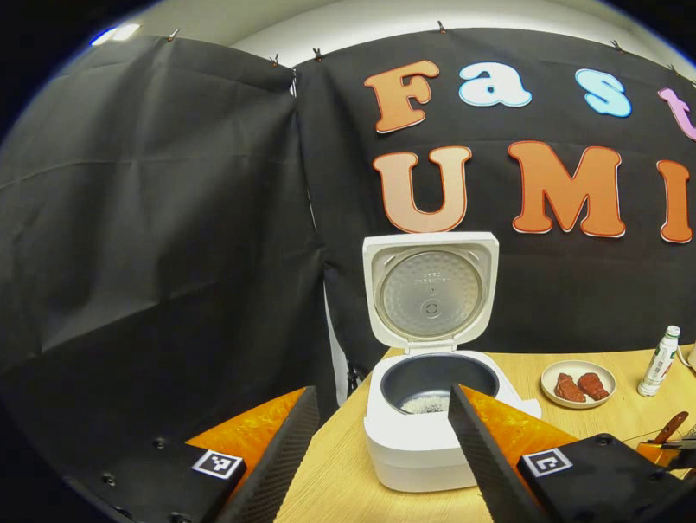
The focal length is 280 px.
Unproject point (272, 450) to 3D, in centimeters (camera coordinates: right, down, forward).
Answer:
(-3.1, 7.8, 7.7)

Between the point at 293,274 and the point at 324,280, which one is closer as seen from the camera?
the point at 293,274

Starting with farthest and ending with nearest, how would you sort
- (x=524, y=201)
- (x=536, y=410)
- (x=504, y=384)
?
(x=524, y=201) > (x=504, y=384) > (x=536, y=410)

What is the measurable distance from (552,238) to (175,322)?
104.5 centimetres

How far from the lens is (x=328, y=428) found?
47.4 cm

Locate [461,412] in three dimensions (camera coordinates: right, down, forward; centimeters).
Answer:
(5.4, 8.4, 10.9)

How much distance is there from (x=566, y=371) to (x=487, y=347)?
1.062 ft

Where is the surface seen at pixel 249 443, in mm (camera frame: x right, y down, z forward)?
(-41, 78, 81)

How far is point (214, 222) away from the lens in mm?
718

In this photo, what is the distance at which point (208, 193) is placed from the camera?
70.3cm

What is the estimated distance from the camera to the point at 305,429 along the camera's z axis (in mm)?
112

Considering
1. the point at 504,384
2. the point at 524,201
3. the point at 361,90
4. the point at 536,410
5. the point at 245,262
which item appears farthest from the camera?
the point at 361,90

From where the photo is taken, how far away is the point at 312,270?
1079 millimetres

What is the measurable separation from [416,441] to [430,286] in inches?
12.15

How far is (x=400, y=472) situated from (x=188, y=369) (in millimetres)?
589

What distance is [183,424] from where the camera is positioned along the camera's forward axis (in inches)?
20.42

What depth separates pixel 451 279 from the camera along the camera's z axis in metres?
0.470

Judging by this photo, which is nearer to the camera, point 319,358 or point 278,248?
point 278,248

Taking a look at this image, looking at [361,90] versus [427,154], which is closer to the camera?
[427,154]

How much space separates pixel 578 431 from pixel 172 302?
3.150 feet

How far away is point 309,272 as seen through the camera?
1060mm

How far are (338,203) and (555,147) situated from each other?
809mm

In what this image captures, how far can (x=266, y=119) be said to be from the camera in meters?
0.912
